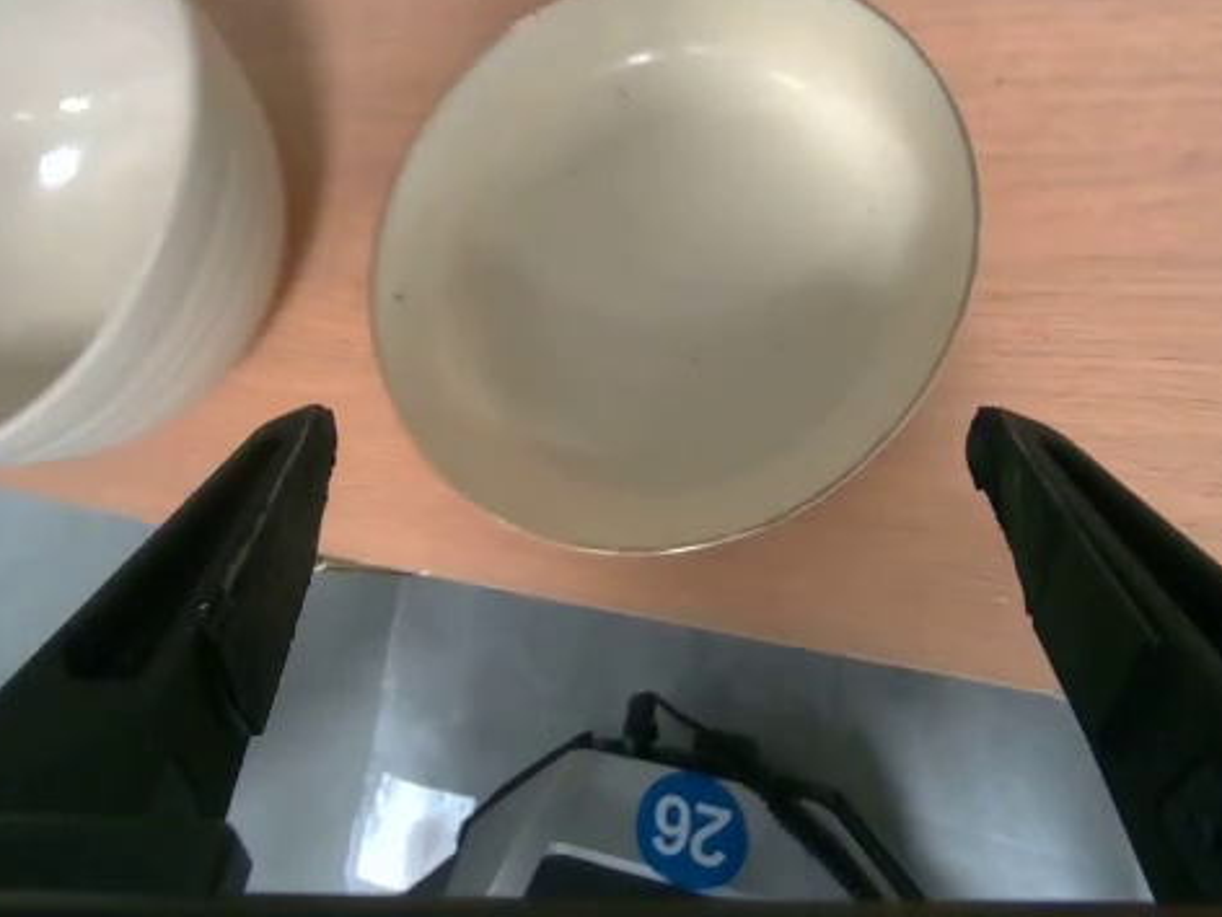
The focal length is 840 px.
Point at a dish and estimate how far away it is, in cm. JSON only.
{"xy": [674, 257], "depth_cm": 23.2}
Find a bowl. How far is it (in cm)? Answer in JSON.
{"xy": [16, 218], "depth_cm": 27.9}
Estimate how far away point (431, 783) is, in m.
1.061
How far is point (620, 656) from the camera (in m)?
0.991
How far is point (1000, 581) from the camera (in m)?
0.191
